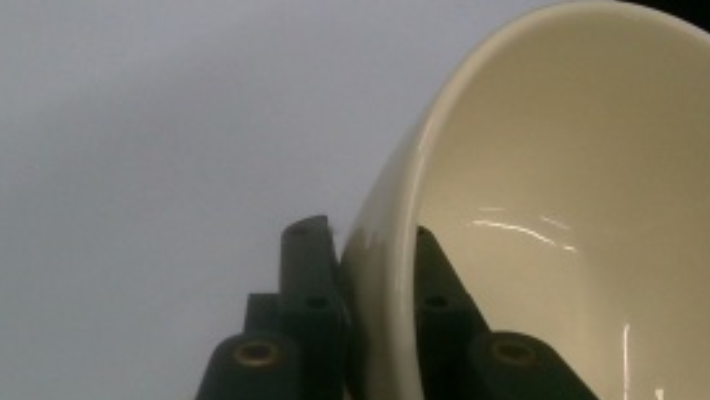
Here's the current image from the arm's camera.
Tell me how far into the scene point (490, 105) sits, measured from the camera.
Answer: It's about 12.1 cm away.
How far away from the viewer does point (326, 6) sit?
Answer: Roughly 23.8 cm from the viewpoint.
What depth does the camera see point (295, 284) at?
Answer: Approximately 8.5 cm.
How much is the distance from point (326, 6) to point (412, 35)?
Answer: Estimated: 4.2 cm.
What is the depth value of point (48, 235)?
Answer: Close to 14.8 cm.
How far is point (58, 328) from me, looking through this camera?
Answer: Depth: 14.0 cm.
